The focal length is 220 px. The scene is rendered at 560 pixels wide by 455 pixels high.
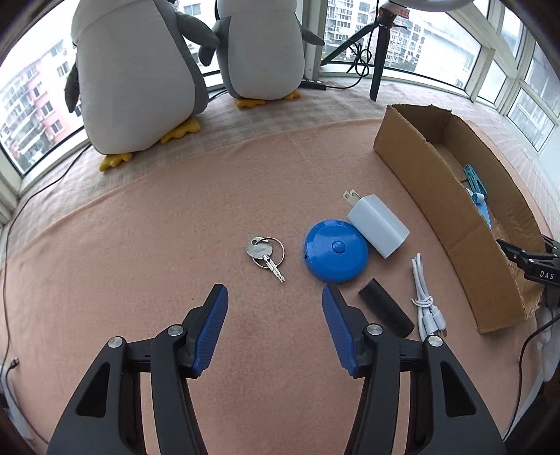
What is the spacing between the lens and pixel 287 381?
11.6 cm

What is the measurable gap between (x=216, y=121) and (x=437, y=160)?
0.851 feet

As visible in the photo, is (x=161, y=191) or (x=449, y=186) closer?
(x=449, y=186)

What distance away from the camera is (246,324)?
13.5cm

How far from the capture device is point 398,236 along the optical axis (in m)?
0.136

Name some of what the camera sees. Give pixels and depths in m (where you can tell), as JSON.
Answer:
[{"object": "tripod", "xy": [379, 54]}, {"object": "box", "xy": [448, 196], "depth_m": 0.140}, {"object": "coiled white cable", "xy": [425, 294]}, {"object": "white charger plug", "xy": [378, 224], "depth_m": 0.143}, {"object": "round blue tape measure", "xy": [336, 250], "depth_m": 0.149}, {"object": "ring", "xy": [265, 254]}]

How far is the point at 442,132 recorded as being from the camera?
231mm

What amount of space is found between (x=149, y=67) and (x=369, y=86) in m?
0.403

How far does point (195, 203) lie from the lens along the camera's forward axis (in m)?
0.182

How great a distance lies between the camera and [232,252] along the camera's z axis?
0.161 meters

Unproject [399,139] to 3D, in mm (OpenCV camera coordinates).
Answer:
(124, -93, 176)

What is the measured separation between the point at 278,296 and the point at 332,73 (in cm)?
43.1

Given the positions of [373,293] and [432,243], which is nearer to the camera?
[373,293]

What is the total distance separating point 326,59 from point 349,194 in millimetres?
343

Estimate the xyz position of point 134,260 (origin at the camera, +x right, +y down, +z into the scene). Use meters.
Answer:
(-0.120, 0.024, 0.154)

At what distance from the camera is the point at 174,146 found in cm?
22.7

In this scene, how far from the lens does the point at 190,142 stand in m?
0.230

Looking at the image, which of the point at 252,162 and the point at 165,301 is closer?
the point at 165,301
